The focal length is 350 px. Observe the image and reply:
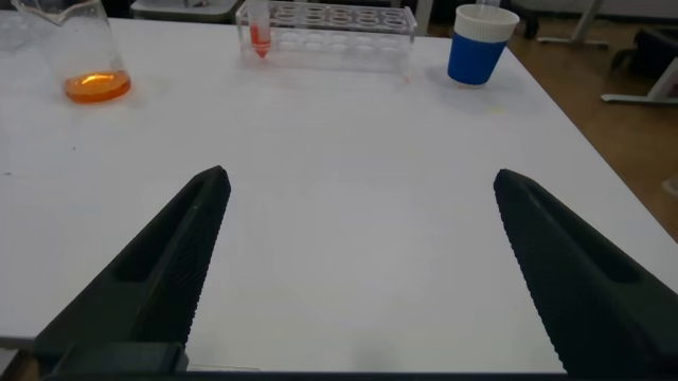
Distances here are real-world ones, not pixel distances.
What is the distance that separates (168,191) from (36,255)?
105 mm

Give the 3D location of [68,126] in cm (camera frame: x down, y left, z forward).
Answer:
(-7.5, 29.6, 37.6)

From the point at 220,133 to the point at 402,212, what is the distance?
0.711 ft

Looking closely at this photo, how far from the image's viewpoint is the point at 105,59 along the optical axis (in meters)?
0.39

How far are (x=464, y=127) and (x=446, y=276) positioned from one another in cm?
21.9

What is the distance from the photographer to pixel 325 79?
18.98 inches

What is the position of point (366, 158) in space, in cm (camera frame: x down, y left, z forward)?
(-3.8, -3.1, 36.2)

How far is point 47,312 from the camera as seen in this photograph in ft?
0.74

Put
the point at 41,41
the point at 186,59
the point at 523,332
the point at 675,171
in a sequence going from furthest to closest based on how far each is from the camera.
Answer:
1. the point at 675,171
2. the point at 186,59
3. the point at 41,41
4. the point at 523,332

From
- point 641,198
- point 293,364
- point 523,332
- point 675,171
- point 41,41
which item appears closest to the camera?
point 293,364

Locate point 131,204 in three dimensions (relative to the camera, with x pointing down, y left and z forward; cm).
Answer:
(0.9, 17.9, 29.9)

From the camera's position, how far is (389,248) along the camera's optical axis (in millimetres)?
281

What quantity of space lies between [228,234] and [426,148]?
0.743 feet

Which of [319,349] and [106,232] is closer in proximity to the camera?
[319,349]

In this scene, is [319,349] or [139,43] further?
[139,43]

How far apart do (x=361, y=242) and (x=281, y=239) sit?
0.216 feet

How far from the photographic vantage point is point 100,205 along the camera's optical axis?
0.30 meters

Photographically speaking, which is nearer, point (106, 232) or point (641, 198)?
point (106, 232)

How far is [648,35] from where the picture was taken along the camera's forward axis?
218.5 cm

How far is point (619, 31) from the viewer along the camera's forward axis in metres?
3.01

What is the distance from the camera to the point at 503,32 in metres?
0.43

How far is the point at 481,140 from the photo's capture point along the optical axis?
0.39 m

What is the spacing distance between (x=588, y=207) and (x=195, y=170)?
1.244 ft
